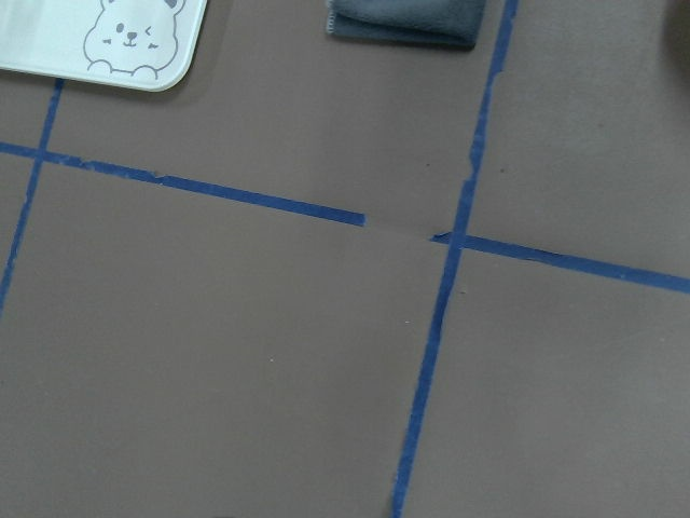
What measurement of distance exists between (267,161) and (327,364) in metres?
0.17

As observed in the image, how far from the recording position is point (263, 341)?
38.8cm

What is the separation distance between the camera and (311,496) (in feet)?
1.20

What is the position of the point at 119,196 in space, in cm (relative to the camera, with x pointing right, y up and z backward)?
(-19.8, 5.3, -43.5)

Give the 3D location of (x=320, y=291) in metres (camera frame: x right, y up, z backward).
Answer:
(-0.020, -0.026, -0.381)

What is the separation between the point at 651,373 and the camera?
0.32 m

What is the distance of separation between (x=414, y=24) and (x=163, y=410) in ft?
1.19

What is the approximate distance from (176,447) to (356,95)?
0.31 m

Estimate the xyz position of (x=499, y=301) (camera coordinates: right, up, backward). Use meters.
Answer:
(0.107, -0.031, -0.348)

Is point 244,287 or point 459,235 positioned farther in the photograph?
point 244,287

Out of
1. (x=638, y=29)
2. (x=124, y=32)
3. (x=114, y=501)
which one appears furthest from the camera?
(x=124, y=32)

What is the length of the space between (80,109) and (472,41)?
349 mm

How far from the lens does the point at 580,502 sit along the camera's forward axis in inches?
12.72

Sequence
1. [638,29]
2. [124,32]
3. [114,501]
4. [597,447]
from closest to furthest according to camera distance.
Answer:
[597,447], [638,29], [114,501], [124,32]

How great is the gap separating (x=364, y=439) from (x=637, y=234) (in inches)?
9.24

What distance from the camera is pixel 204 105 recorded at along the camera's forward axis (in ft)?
1.39

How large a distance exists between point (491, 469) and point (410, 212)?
0.616ft

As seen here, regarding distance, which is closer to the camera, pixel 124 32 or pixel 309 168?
pixel 309 168

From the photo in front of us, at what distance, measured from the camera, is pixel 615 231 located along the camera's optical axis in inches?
13.19

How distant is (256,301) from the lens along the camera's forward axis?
393 millimetres

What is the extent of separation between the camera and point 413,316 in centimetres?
36.2

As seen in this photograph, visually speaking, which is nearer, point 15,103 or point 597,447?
point 597,447

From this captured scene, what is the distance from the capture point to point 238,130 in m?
0.41
